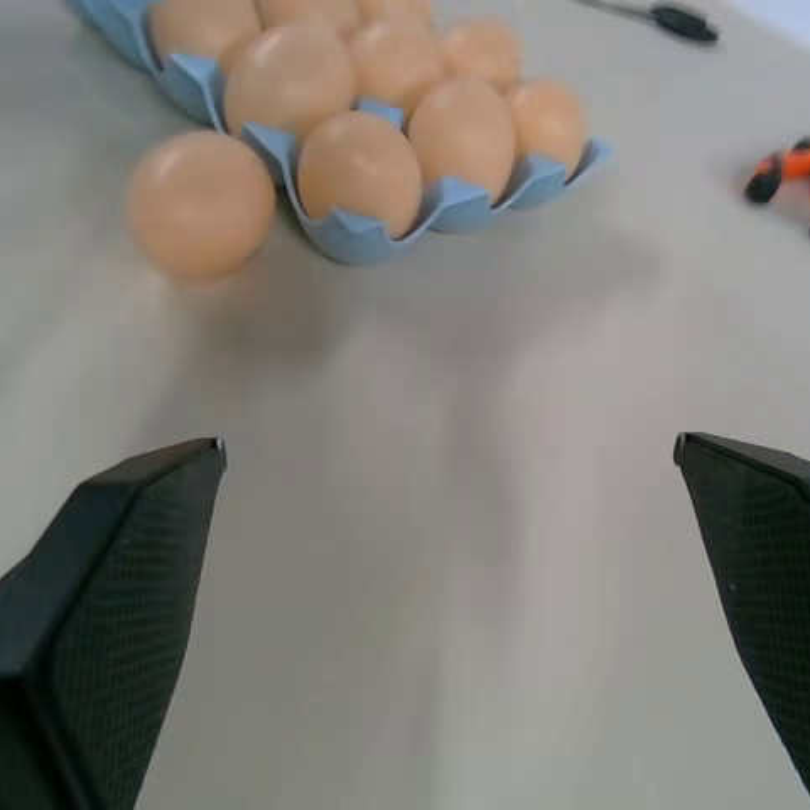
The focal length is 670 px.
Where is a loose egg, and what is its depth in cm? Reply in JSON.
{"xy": [199, 205], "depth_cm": 18.9}
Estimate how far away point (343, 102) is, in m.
0.240
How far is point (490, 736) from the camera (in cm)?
15.1
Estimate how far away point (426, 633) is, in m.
0.164
